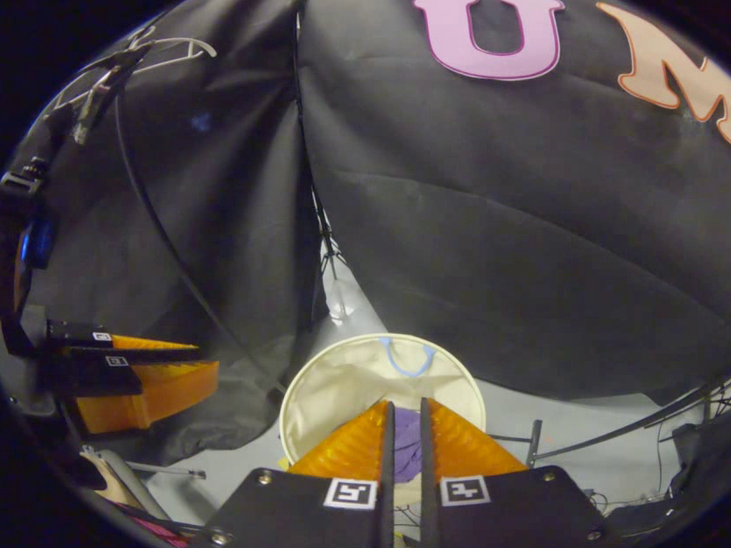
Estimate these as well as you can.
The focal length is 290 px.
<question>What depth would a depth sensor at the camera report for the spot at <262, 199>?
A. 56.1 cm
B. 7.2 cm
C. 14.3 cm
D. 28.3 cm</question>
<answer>A</answer>
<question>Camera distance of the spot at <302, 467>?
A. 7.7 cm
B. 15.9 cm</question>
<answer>A</answer>
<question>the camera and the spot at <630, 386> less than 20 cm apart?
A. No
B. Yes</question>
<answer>A</answer>
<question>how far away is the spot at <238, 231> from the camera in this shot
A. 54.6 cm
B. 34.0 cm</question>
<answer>A</answer>
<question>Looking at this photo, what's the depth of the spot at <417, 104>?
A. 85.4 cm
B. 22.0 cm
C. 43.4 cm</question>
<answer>C</answer>
